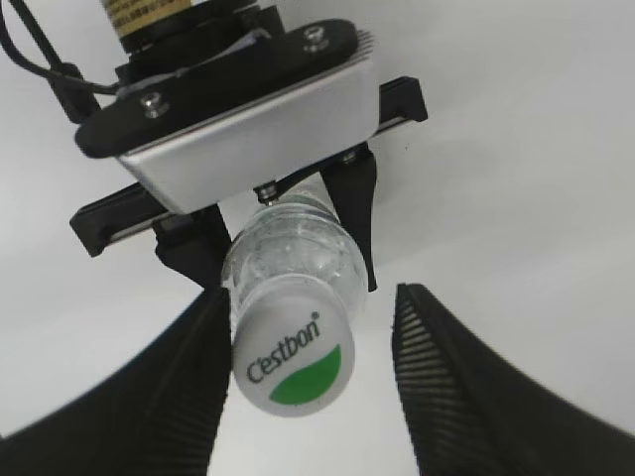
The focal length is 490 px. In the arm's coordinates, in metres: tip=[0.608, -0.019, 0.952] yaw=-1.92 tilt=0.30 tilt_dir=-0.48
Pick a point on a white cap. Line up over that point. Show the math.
White cap: at (294, 347)
Where the gripper would land: (315, 321)
Gap right in the picture ≈ -0.005 m
Gap up in the picture ≈ -0.004 m
Picture right, in the arm's axes = (cos(yaw), sin(yaw)) = (cos(-1.92), sin(-1.92)) = (-0.342, -0.940)
Picture up, in the arm's axes = (-sin(yaw), cos(yaw)) = (0.940, -0.342)
Move = gap right * picture right + gap up * picture up = -0.005 * (-0.342, -0.940) + (-0.004) * (0.940, -0.342) = (-0.002, 0.006) m
New position = tip + move = (0.608, -0.019) + (-0.002, 0.006) = (0.606, -0.013) m
Length of the move = sqrt((-0.002)^2 + 0.006^2) = 0.006 m
Already lined up (within 0.02 m)? 0.006 < 0.02, so yes
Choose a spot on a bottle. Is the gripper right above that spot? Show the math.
Bottle: at (301, 293)
Where the gripper would land: (315, 321)
Gap right in the picture ≈ -0.003 m
Gap up in the picture ≈ 0.008 m
Picture right, in the arm's axes = (cos(yaw), sin(yaw)) = (cos(-1.92), sin(-1.92)) = (-0.342, -0.940)
Picture up, in the arm's axes = (-sin(yaw), cos(yaw)) = (0.940, -0.342)
Move = gap right * picture right + gap up * picture up = -0.003 * (-0.342, -0.940) + 0.008 * (0.940, -0.342) = (0.009, 0.000) m
New position = tip + move = (0.608, -0.019) + (0.009, 0.000) = (0.617, -0.019) m
Length of the move = sqrt(0.009^2 + 0.000^2) = 0.009 m
Lined up (within 0.02 m)? 0.009 < 0.02, so yes
